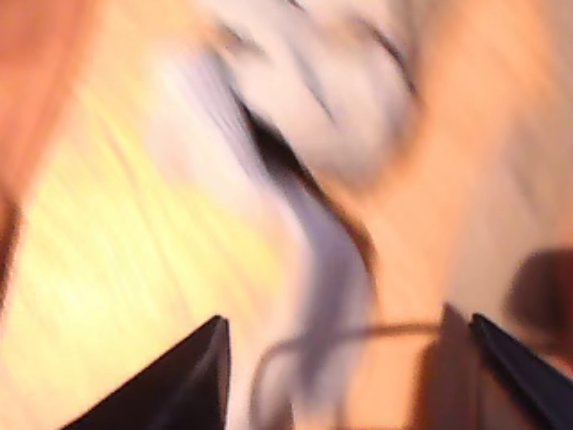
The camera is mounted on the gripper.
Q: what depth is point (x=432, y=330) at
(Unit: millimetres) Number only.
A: 300
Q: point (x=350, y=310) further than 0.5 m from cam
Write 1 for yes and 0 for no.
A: 0
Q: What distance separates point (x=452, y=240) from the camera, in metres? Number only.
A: 0.303
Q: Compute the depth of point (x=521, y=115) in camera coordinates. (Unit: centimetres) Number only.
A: 30.0
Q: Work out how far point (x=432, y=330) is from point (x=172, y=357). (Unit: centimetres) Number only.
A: 19.9
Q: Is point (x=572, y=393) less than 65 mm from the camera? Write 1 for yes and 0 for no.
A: 0
